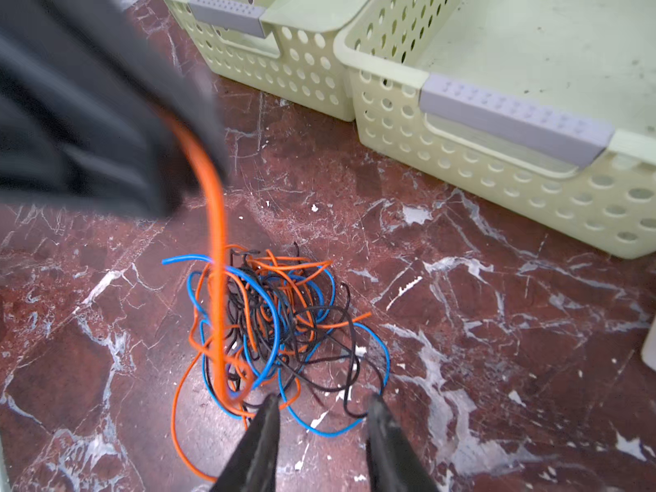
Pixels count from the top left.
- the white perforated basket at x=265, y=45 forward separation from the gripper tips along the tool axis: 19.8 centimetres
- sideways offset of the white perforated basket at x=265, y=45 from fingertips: left: 4.6 centimetres
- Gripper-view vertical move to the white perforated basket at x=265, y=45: up
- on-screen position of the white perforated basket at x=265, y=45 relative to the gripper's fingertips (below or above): above
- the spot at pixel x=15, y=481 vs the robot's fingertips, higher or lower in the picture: lower
